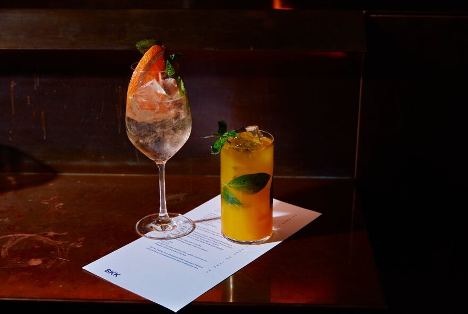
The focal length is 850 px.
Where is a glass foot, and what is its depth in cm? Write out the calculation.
Pixel: (165, 228)
Endpoints: (135, 228), (194, 225)
Size in the image = √((194 − 135)² + (228 − 225)²) = 59 px
Physical size ≈ 7.8 cm
Distance from the camera = focal length × physical size ÷ size in the image = 850 × 7.8 ÷ 59 = 112.4 cm
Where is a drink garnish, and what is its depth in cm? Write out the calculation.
Pixel: (155, 66)
Endpoints: (135, 44), (189, 107)
Size in the image = √((189 − 135)² + (107 − 44)²) = 83 px
Physical size ≈ 10.2 cm
Distance from the camera = focal length × physical size ÷ size in the image = 850 × 10.2 ÷ 83 = 104.5 cm
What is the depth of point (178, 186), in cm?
129.6
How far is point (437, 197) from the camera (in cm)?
131.4
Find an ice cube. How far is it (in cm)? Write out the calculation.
Pixel: (150, 92)
Endpoints: (133, 96), (165, 90)
Size in the image = √((165 − 133)² + (96 − 90)²) = 33 px
Physical size ≈ 4.0 cm
Distance from the camera = focal length × physical size ÷ size in the image = 850 × 4.0 ÷ 33 = 103.0 cm
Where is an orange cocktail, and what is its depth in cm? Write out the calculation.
Pixel: (247, 187)
Endpoints: (245, 242), (247, 127)
Size in the image = √((247 − 245)² + (242 − 127)²) = 115 px
Physical size ≈ 14.3 cm
Distance from the camera = focal length × physical size ÷ size in the image = 850 × 14.3 ÷ 115 = 105.7 cm
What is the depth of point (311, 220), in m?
1.160
